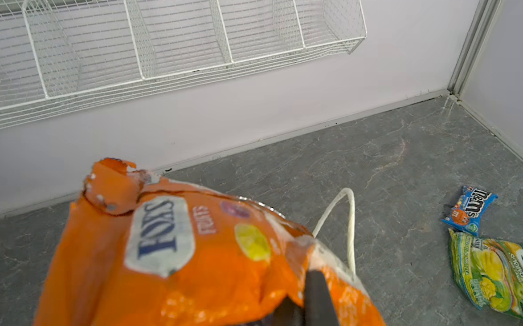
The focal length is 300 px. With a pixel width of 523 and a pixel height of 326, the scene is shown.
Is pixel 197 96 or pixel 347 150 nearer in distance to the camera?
pixel 197 96

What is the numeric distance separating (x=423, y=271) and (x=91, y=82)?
2.133ft

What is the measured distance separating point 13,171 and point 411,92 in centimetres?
93.6

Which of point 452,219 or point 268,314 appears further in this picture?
point 452,219

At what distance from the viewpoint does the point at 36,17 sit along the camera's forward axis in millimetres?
461

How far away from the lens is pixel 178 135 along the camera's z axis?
693mm

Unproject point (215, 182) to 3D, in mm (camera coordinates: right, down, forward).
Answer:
(-94, 35, 680)

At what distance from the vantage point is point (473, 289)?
1.499 ft

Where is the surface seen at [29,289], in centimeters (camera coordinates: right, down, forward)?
(-38.2, 19.1, 58.4)

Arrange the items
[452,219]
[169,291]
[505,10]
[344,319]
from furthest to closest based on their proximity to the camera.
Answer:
[505,10]
[452,219]
[344,319]
[169,291]

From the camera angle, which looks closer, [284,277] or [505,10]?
[284,277]

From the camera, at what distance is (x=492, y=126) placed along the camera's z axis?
0.753 metres

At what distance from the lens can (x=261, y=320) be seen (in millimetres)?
85

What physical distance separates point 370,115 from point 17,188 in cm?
79.7

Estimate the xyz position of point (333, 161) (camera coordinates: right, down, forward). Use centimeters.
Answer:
(16.8, -0.4, 67.9)

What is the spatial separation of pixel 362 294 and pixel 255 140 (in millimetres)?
655

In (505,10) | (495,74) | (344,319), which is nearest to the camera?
(344,319)

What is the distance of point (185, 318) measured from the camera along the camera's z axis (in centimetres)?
6.8

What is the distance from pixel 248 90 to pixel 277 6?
0.185 metres

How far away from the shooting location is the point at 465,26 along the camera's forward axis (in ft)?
2.258

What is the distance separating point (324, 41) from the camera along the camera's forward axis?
2.006 feet

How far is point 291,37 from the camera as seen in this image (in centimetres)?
58.6

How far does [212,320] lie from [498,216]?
0.678 m
